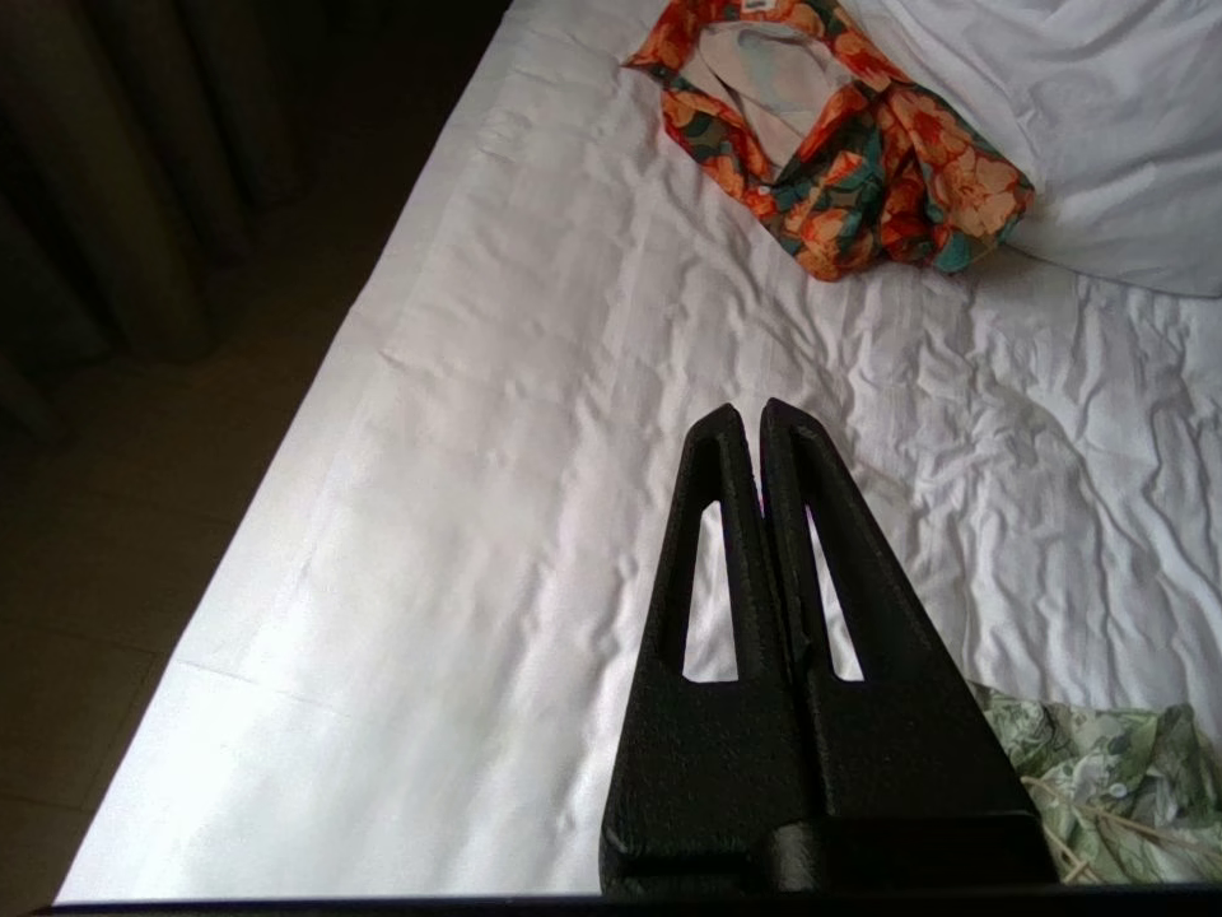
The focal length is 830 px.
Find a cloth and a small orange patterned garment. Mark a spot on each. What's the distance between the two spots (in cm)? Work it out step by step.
Cloth: pixel (1128, 762), depth ≈ 59.6 cm
Small orange patterned garment: pixel (867, 176), depth ≈ 81.2 cm
Gap across the image ≈ 52.4 cm
Depth gap = 81.2 - 59.6 = 21.6 cm
Distance = √(gap across the image² + depth gap²) = √(52.4² + 21.6²) = 56.7 cm
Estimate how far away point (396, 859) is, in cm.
54.8
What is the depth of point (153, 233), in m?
1.10
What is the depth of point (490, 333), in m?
0.75
